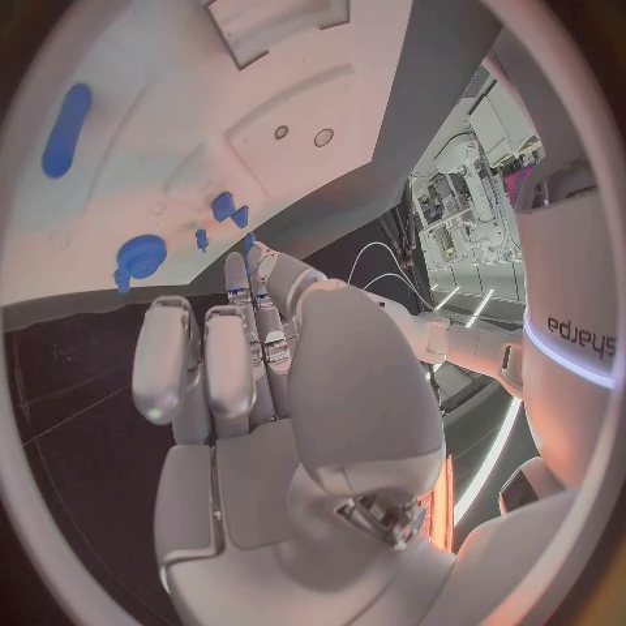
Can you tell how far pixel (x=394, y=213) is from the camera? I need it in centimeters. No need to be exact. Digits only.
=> 64
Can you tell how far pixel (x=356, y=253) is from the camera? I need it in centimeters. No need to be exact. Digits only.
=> 64
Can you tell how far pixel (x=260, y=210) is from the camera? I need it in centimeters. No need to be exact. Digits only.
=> 22
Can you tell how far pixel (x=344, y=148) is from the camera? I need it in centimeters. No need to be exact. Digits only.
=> 18
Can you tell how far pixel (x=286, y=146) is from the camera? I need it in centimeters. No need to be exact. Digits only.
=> 14
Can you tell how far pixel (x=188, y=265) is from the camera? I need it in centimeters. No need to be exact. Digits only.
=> 25
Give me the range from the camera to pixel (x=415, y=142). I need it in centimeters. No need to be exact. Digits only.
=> 21
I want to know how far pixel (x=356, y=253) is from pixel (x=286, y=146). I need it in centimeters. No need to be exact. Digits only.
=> 55
